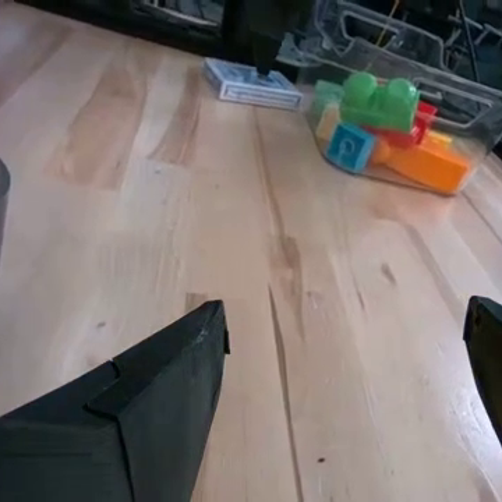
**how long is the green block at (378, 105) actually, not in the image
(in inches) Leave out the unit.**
2.5

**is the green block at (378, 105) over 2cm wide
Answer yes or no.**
Yes.

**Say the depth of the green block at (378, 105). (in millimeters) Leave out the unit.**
384

